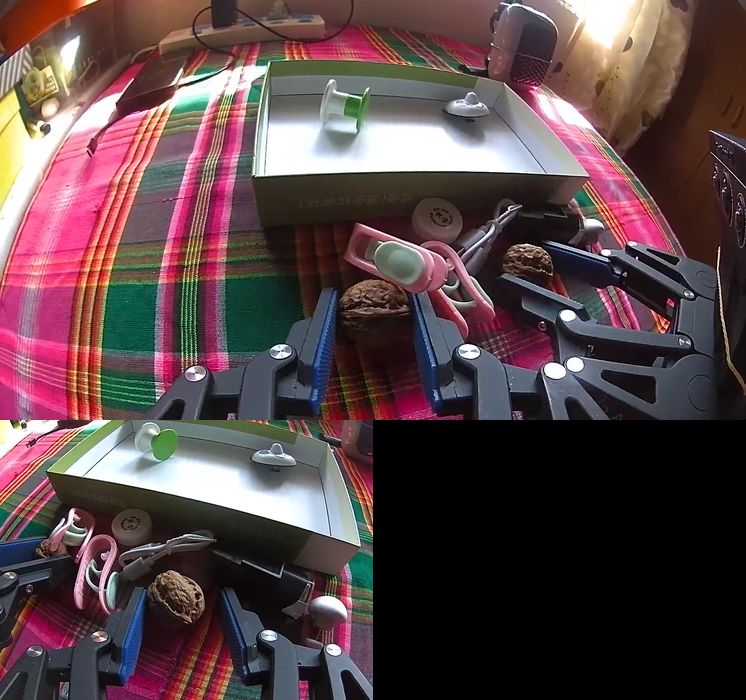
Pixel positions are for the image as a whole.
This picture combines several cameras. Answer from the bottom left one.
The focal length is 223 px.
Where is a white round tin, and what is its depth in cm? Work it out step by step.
Position in the image: (132, 525)
Opposite edges: (111, 527), (152, 527)
Size in the image = 152 - 111 = 41 px
Physical size ≈ 2.7 cm
Depth = focal length × physical size / size in the image = 223 × 2.7 / 41 = 14.7 cm
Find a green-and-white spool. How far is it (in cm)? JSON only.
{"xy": [156, 440], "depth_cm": 19.3}
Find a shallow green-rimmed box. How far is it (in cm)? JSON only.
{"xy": [342, 498], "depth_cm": 14.2}
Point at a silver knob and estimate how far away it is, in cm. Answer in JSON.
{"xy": [327, 612], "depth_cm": 9.7}
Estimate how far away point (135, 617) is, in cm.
9.2
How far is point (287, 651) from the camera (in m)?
0.065
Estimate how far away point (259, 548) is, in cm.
13.8
